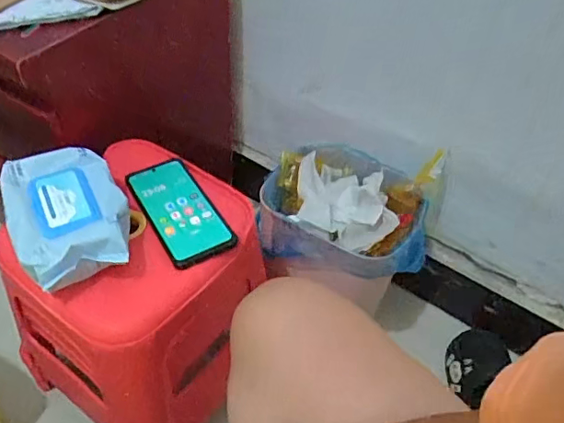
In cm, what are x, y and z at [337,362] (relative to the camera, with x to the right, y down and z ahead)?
(4.2, 11.7, 40.3)

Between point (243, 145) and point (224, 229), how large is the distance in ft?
1.762

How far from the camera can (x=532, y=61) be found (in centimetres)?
64.2

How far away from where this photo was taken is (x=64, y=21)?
0.630 metres

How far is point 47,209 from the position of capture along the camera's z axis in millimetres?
545

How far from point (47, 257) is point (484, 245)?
2.279ft

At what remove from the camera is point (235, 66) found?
928 mm

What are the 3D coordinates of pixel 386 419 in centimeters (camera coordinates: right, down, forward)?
(7.6, 15.3, 38.5)

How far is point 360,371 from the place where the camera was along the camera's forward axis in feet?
1.319

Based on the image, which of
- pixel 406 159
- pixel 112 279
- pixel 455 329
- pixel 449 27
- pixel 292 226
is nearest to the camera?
pixel 112 279

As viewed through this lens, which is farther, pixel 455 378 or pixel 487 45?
pixel 455 378

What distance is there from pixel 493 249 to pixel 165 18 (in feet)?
2.119

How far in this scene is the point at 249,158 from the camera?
111.9cm

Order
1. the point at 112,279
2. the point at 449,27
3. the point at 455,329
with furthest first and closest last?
the point at 455,329
the point at 449,27
the point at 112,279

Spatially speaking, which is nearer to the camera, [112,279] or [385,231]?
[112,279]

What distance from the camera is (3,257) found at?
0.565 metres

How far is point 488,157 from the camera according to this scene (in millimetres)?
804

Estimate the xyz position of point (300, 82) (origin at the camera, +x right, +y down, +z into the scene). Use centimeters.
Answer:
(2.8, -21.6, 87.2)

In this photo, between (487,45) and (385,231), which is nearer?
(487,45)

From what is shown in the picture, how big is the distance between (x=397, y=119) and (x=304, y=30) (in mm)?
191

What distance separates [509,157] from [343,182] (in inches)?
9.57

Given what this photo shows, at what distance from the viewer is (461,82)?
71.4 cm

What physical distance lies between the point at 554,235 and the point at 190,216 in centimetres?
55.5
